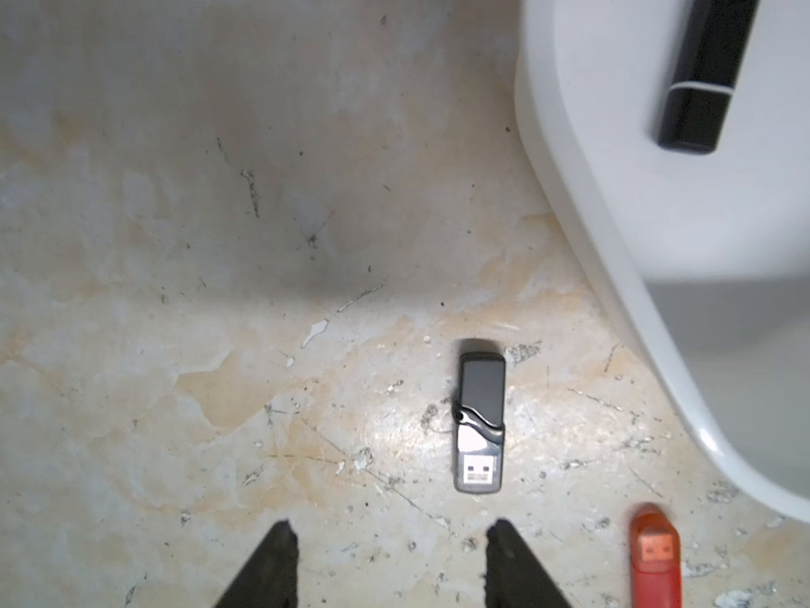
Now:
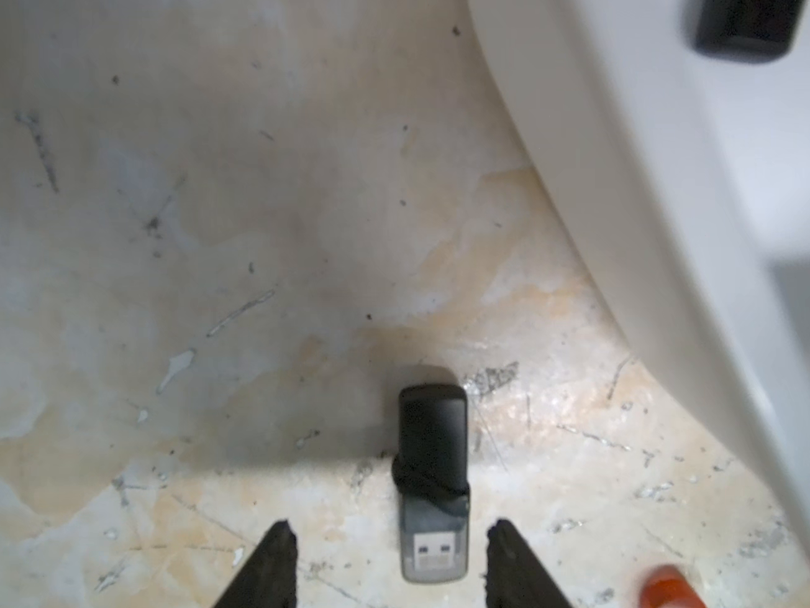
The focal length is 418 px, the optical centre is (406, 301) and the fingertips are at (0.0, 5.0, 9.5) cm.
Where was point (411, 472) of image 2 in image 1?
[464, 414]
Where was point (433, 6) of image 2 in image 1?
[494, 115]
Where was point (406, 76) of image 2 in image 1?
[475, 155]
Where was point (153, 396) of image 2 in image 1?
[298, 349]
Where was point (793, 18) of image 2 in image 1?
[716, 131]
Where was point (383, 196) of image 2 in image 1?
[456, 227]
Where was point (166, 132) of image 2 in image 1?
[327, 184]
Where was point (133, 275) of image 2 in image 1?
[296, 270]
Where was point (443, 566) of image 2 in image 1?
[484, 482]
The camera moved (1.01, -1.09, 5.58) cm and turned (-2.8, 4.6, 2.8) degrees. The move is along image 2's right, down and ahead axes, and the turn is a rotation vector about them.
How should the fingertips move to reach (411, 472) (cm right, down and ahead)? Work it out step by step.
In image 1: (464, 414)
Lens distortion: small
With the camera's turn undone = (464, 414) rotated by (2.8, -4.6, -2.8) degrees = (434, 389)
Shift in y = 389 - 472 = -83 px
Pixels from centre = 389 - 301 = 88 px
Depth = (focal length * move down - pixels from centre * move ahead) / shift = (418 * (-1.09) - 88 * 5.58) / (-83) = (-455.62 - 491.04) / (-83) = -946.66 / (-83) = 11.4 cm
Right of the camera ≈ 0.2 cm
Down from the camera ≈ 4.3 cm
Offset = (right, down, depth) - fingertips = (0.2, 4.3, 11.4) - (0.0, 5.0, 9.5) = (0.2, -0.7, 1.9) cm
Would closing now pinch that exact spot? no
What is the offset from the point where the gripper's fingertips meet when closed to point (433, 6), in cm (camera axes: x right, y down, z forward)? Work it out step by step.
In image 1: (494, 115)
Lens distortion: small
With the camera's turn undone = (494, 115) rotated by (2.8, -4.6, -2.8) degrees = (451, 89)
Shift in y = 89 - 6 = 83 px
Pixels from centre = 89 - 301 = -212 px
Depth = (focal length * move down - pixels from centre * move ahead) / shift = (418 * (-1.09) - (-212) * 5.58) / 83 = (-455.62 - (-1182.96)) / 83 = 727.34 / 83 = 8.8 cm
Right of the camera ≈ 0.6 cm
Down from the camera ≈ -5.9 cm
Offset = (right, down, depth) - fingertips = (0.6, -5.9, 8.8) - (0.0, 5.0, 9.5) = (0.6, -10.9, -0.7) cm
Would closing now pinch that exact spot? no
